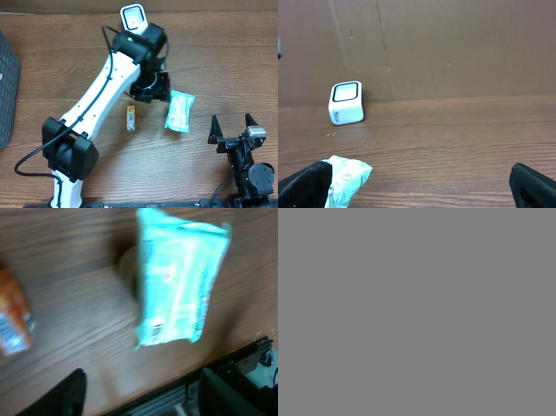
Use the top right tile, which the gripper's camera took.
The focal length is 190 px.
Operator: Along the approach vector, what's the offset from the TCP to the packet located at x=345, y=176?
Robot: 2.9 in.
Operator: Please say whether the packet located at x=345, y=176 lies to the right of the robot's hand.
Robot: No.
